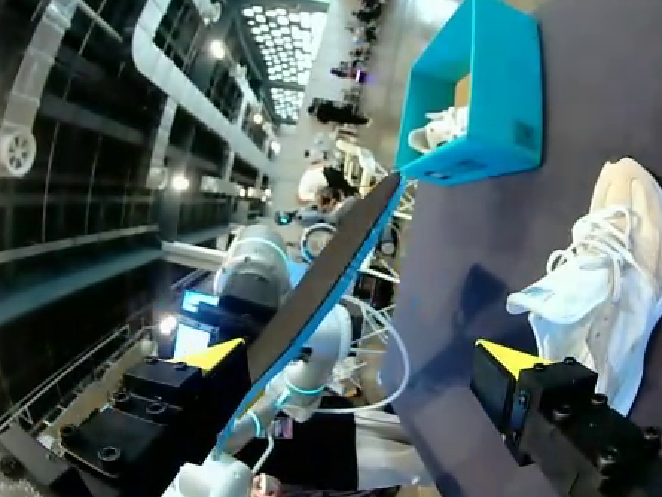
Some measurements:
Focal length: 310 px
Between the point at x=104, y=189 and the point at x=509, y=37, the more distant from the lens is the point at x=104, y=189.
Given the point at x=451, y=402 and the point at x=539, y=386, the farther one from the lens is the point at x=451, y=402.
The depth of the point at x=113, y=332 is 208 inches.
The estimated depth of the point at x=310, y=177 from the camera is 153 inches.
Straight-line distance, the point at x=451, y=402 to the point at x=104, y=189: 249 inches.
